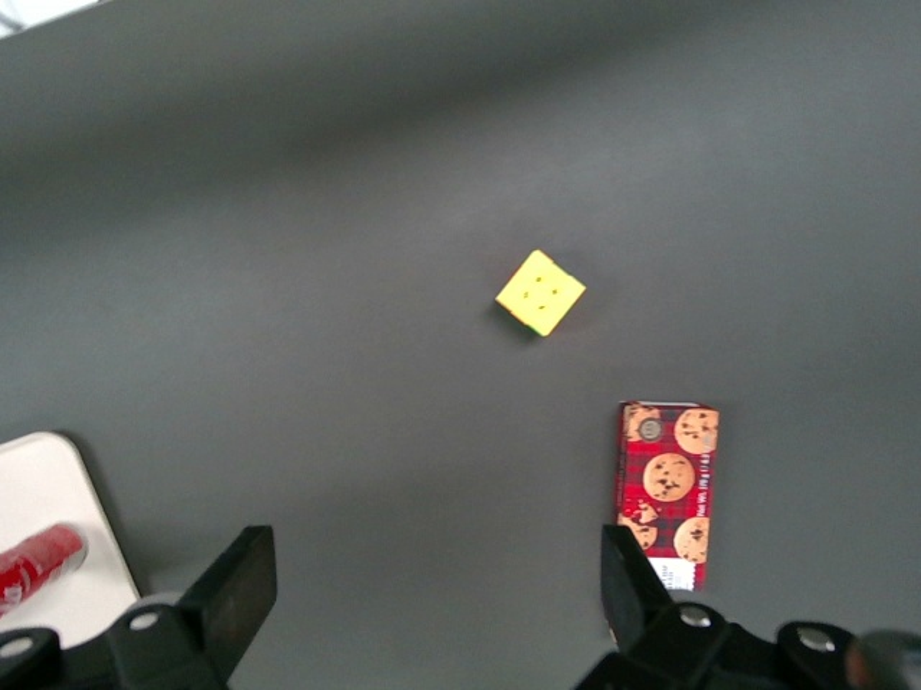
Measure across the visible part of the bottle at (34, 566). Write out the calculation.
True size ≈ 4.7 cm
Opposite edges: (19, 543), (46, 584)
Size in the image = √((46 − 19)² + (584 − 543)²) = 49 px
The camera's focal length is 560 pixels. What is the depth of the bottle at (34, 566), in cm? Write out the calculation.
Distance = focal length × true size / size in the image = 560 × 4.7 / 49 = 53.7 cm
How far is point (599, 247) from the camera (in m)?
0.542
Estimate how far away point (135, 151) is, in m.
0.533
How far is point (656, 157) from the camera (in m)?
0.534
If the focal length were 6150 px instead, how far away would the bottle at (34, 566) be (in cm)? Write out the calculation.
Distance = focal length × true size / size in the image = 6150 × 4.7 / 49 = 589.9 cm
